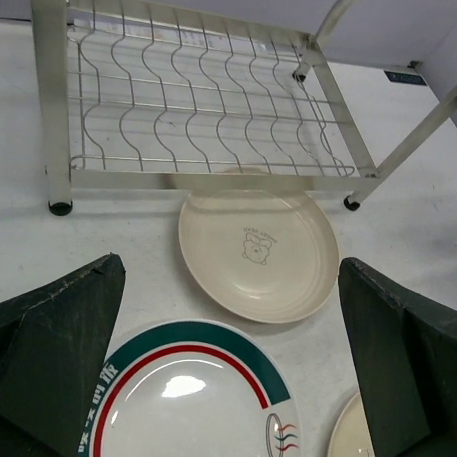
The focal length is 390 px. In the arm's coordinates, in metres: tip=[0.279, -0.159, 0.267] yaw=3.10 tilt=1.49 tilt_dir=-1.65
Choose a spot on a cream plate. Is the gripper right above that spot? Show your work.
Cream plate: at (258, 247)
Going straight down, the gripper lands at: (133, 390)
Gap right in the image ~ 0.118 m
Gap up in the image ~ 0.166 m
Image right, in the arm's axes = (cos(yaw), sin(yaw)) = (cos(3.10), sin(3.10)) = (-0.999, 0.042)
Image up, in the arm's axes = (-sin(yaw), cos(yaw)) = (-0.042, -0.999)
Move = gap right * image right + gap up * image up = 0.118 * (-0.999, 0.042) + 0.166 * (-0.042, -0.999) = (-0.125, -0.161) m
New position = tip + move = (0.279, -0.159) + (-0.125, -0.161) = (0.154, -0.320) m
Length of the move = sqrt((-0.125)**2 + (-0.161)**2) = 0.204 m
Lined up (within 0.02 m)? 0.204 >= 0.02, so no
